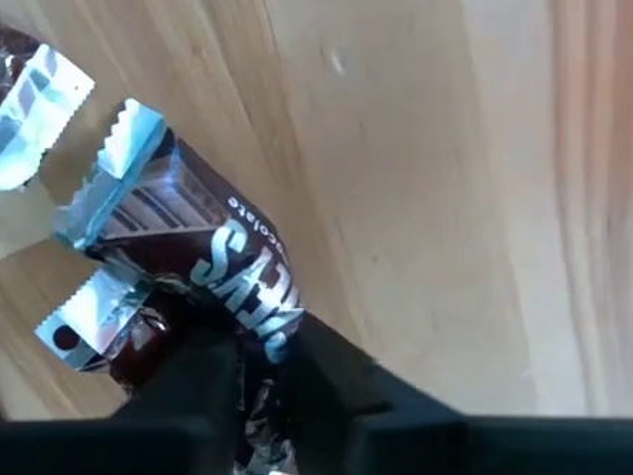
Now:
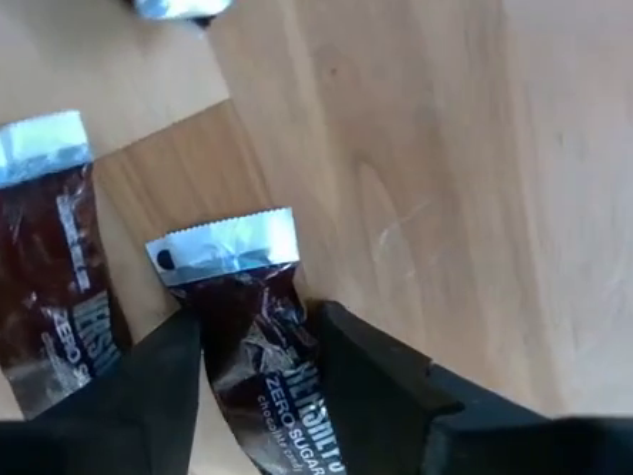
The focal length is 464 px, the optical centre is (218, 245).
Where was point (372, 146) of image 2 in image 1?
hidden
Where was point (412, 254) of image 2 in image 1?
hidden
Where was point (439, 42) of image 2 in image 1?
[249, 181]
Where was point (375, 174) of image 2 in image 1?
hidden
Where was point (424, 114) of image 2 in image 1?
hidden
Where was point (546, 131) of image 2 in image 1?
[361, 251]
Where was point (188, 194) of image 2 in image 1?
[43, 306]
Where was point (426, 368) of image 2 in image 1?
on the gripper
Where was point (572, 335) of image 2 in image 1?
hidden
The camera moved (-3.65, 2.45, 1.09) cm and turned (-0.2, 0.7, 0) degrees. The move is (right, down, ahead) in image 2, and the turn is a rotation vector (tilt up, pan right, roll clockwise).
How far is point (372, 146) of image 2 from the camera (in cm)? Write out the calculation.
In image 1: hidden, so can't triangulate
Depth by eye ≈ 9.4 cm
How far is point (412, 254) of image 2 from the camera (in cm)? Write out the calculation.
In image 1: hidden, so can't triangulate
Depth by eye ≈ 10.5 cm
